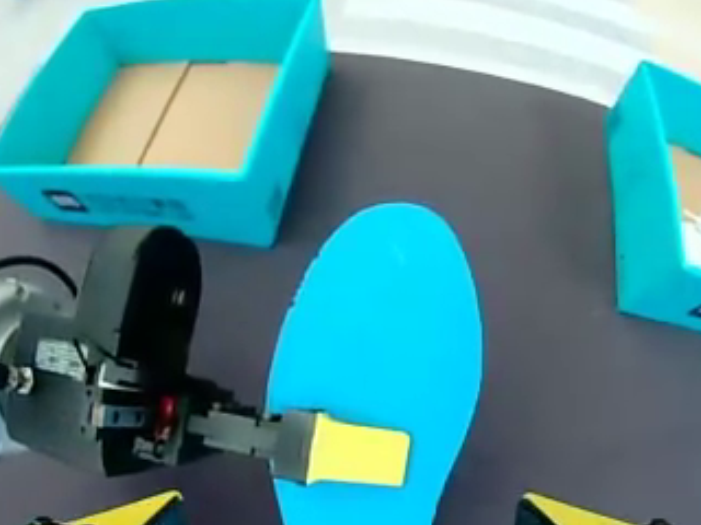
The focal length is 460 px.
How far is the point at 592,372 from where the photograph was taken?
451 mm

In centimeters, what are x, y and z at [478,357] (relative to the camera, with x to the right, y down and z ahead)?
(5.4, 3.9, 18.7)

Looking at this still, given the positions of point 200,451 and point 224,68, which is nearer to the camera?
point 200,451

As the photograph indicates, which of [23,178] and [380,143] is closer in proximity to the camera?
[23,178]

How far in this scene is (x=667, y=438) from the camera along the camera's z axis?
0.416 m

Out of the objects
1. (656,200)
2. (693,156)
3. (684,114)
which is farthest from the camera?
(693,156)

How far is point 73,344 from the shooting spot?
160mm

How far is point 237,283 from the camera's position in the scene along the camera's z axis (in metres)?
0.505

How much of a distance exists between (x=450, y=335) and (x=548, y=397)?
1.057 ft

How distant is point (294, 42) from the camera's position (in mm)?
461

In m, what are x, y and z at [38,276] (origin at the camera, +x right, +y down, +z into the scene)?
(-0.421, 0.003, 0.523)

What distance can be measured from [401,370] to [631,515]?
421 mm

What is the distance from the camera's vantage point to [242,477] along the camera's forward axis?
0.422 meters

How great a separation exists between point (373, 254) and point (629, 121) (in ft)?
1.584

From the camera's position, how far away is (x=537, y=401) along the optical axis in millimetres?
442

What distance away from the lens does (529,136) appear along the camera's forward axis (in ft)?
1.886

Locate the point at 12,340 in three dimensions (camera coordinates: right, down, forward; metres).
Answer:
(-0.162, 0.030, 0.176)

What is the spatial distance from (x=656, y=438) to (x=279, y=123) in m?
0.541

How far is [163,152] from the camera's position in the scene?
0.577m

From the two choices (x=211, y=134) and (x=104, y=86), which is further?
(x=104, y=86)

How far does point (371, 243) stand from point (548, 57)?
1950mm

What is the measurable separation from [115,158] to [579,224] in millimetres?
620

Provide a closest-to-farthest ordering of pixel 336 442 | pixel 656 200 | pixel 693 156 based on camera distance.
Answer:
1. pixel 336 442
2. pixel 656 200
3. pixel 693 156
